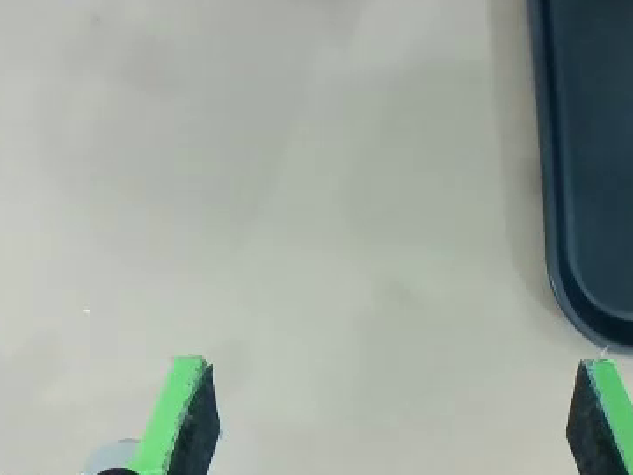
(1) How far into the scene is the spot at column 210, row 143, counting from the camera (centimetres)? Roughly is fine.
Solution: 26 cm
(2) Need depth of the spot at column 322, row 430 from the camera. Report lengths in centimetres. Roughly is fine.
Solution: 30 cm
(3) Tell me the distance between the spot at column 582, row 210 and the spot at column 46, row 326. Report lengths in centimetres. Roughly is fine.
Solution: 25 cm
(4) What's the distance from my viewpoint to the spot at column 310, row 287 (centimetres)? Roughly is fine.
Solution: 28 cm
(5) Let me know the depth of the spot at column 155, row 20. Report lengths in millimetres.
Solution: 247 mm
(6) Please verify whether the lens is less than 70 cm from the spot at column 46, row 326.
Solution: Yes
